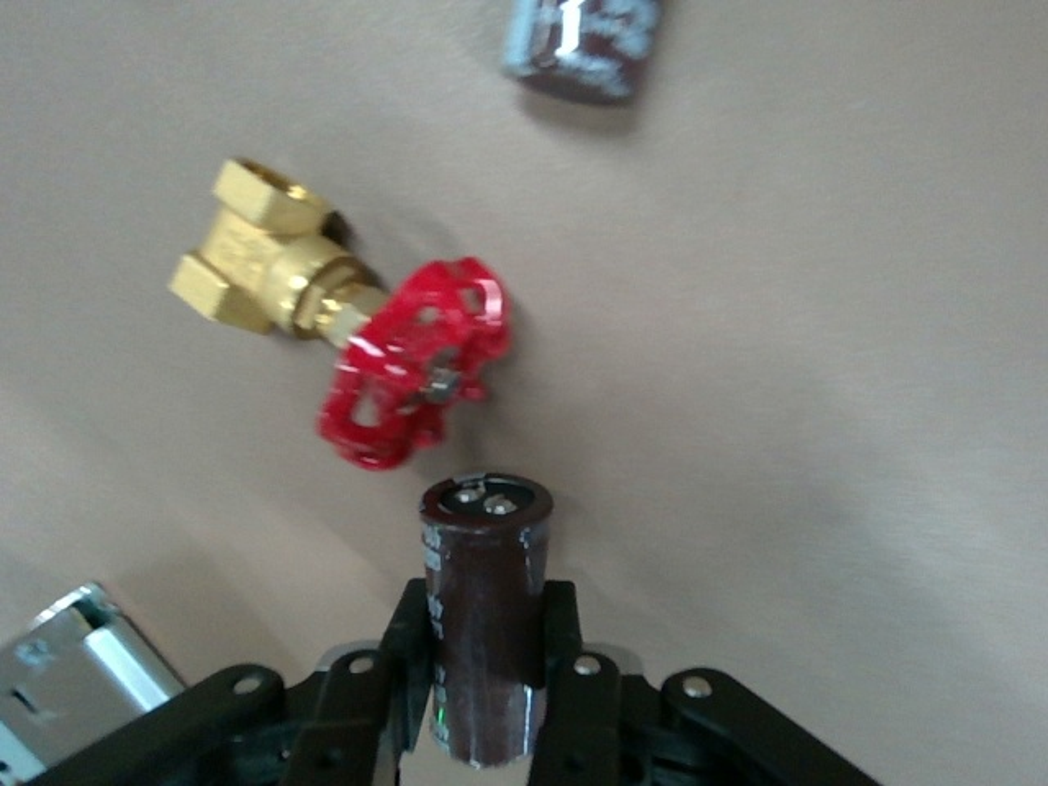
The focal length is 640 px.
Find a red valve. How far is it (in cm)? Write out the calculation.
Location: (413, 361)
Edges: (338, 449), (498, 282)
Size in pixels = √((498 - 338)² + (449 - 282)²) = 231 px
Actual size ≈ 4.8 cm
Distance = focal length × actual size / size in pixels = 640 × 4.8 / 231 = 13.3 cm
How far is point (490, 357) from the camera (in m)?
0.150
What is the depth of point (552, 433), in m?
0.168
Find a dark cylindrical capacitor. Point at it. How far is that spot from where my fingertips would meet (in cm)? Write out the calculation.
Where the fingertips would meet: at (489, 640), depth ≈ 16.4 cm
Dark cylindrical capacitor: at (485, 523), depth ≈ 13.1 cm
Forward = object depth - fingertip depth = 13.1 - 16.4 = -3.3 cm
Right of the fingertips ≈ 0.1 cm
Down from the fingertips ≈ -3.7 cm
Total distance = √(forward² + right² + down²) = √((-3.3)² + 0.1² + (-3.7)²) = 5.0 cm
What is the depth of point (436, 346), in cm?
12.5
